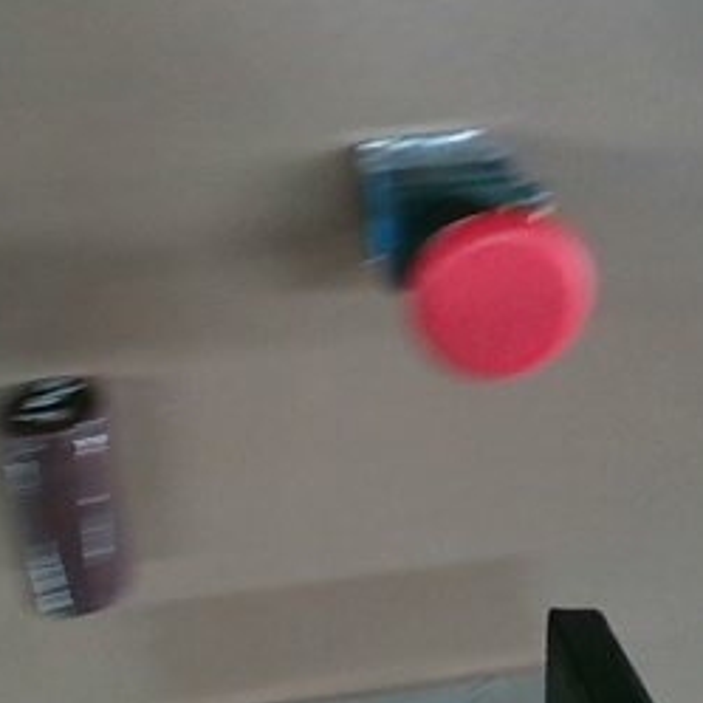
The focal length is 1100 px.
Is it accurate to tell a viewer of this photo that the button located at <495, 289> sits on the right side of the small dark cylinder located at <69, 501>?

Yes

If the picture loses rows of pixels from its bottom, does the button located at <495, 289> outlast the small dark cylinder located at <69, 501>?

Yes

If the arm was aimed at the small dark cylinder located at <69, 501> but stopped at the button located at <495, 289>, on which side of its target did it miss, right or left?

Right

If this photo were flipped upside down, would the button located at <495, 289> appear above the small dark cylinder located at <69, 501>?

No

